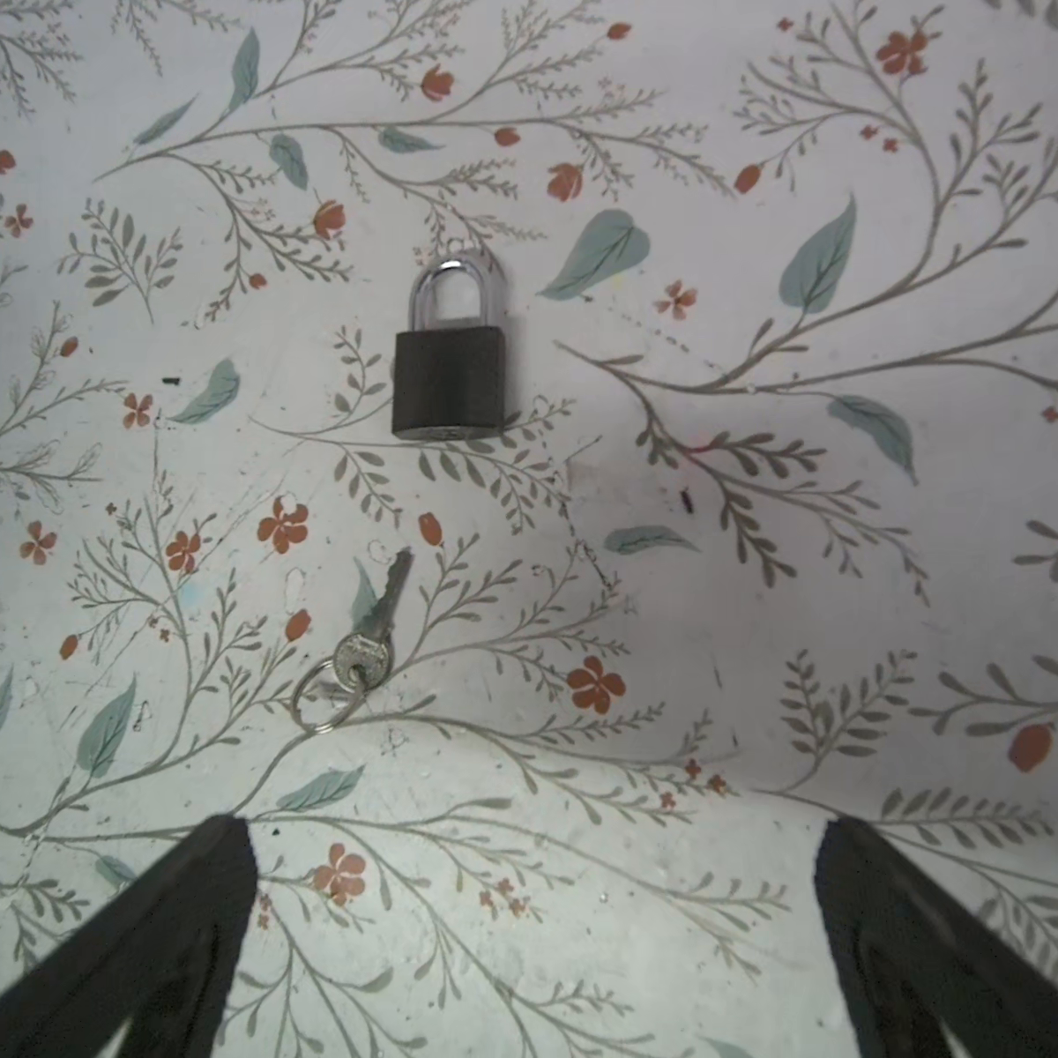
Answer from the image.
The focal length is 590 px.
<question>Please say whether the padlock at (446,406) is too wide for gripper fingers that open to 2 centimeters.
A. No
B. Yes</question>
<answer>B. Yes</answer>
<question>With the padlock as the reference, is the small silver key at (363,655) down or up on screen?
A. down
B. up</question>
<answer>A. down</answer>
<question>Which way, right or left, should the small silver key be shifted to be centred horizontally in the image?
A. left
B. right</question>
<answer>B. right</answer>
